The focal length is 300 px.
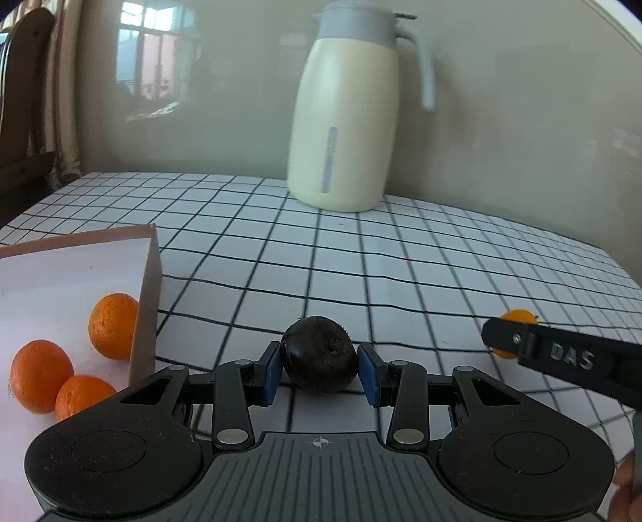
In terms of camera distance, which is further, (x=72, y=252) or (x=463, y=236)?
(x=463, y=236)

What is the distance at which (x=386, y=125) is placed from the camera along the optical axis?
327mm

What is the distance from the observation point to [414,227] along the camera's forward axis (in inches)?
14.42

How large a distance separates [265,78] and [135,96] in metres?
0.255

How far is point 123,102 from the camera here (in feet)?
1.330

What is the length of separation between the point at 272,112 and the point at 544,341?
471 mm

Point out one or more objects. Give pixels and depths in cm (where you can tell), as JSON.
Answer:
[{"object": "table", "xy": [401, 257], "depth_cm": 29.8}, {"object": "wooden chair", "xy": [20, 100]}, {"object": "cardboard box", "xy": [147, 305], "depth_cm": 15.5}, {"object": "cream thermos jug", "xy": [345, 121], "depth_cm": 30.6}]

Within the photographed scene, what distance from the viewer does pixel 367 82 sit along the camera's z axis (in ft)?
0.935

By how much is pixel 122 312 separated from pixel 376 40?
35.8cm

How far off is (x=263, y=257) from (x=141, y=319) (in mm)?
143

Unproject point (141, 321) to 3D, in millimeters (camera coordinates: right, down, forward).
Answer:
(-93, 23, 134)

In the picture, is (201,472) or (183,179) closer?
(201,472)

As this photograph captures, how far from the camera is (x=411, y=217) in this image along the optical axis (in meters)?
0.392

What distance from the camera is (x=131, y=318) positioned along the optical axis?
0.140 metres

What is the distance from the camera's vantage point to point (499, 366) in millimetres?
187

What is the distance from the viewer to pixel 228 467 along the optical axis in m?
0.049

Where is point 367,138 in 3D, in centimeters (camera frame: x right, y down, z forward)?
(5.5, -16.2, 32.2)

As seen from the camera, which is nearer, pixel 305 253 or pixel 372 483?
pixel 372 483
